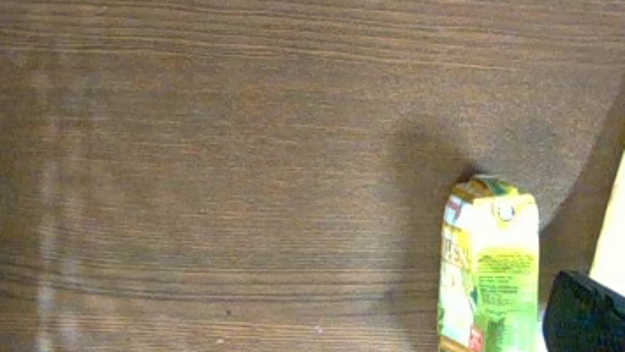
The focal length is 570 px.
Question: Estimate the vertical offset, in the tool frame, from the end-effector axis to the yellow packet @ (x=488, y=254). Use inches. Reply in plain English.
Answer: The up/down move of the end effector in its own frame that lines it up with the yellow packet @ (x=488, y=254) is 5.8 inches down.

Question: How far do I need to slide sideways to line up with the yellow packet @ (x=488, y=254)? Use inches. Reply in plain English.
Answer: Laterally, the yellow packet @ (x=488, y=254) lies away from the gripper tips by 4.9 inches to the right.

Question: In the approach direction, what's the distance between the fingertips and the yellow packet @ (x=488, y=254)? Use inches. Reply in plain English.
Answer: To be level with the yellow packet @ (x=488, y=254), the gripper must still advance 7.3 inches.

